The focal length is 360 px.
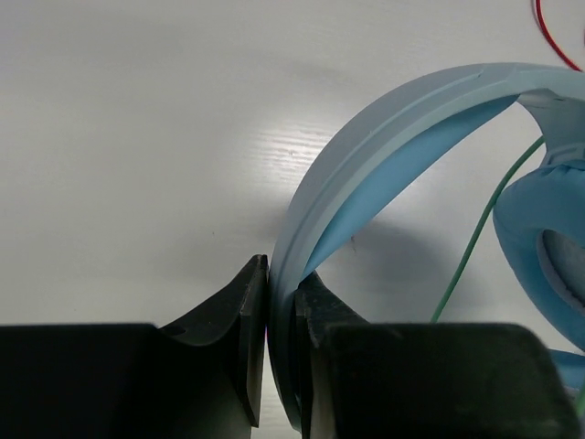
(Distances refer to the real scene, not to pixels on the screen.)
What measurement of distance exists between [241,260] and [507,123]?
0.804 feet

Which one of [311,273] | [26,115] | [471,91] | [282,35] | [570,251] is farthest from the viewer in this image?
[282,35]

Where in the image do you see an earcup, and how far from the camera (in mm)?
(539, 241), 169 mm

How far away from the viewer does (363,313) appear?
255 millimetres

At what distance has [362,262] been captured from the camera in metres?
0.258

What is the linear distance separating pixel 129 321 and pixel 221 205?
93mm

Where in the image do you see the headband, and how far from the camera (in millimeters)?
(366, 137), 103 millimeters

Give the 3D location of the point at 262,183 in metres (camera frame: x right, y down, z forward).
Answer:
(-0.022, -0.028, 0.247)

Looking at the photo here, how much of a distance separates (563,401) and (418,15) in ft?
1.061

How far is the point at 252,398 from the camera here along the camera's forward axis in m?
0.092

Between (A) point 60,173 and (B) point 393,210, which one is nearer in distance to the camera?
(A) point 60,173

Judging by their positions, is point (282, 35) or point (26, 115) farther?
point (282, 35)

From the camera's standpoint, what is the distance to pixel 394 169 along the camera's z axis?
116 mm

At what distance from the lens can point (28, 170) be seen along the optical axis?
21.7 centimetres

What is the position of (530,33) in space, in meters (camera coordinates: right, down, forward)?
(0.205, -0.166, 0.308)

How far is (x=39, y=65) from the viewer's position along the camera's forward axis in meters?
0.223

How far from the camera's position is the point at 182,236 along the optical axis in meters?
0.233

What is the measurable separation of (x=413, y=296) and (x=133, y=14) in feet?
0.911

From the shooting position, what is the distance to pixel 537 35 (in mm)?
310
